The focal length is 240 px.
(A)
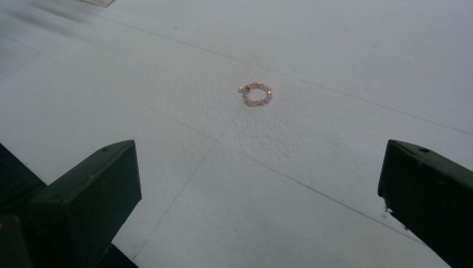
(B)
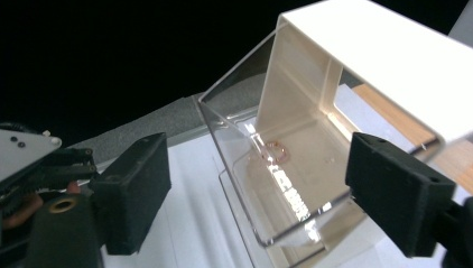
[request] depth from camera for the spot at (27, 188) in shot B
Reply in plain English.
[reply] Approximately 9.2 inches.
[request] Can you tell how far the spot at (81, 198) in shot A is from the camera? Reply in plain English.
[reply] 2.4 inches.
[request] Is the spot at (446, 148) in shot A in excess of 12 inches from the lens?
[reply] nope
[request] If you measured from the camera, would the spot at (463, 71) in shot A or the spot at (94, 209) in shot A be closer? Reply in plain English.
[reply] Closer: the spot at (94, 209) in shot A
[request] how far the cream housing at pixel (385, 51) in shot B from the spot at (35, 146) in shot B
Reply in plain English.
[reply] My estimate is 11.3 inches.
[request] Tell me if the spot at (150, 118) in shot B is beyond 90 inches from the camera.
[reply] nope
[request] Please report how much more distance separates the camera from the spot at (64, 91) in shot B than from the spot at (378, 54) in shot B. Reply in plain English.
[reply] It's 32.4 inches farther away.
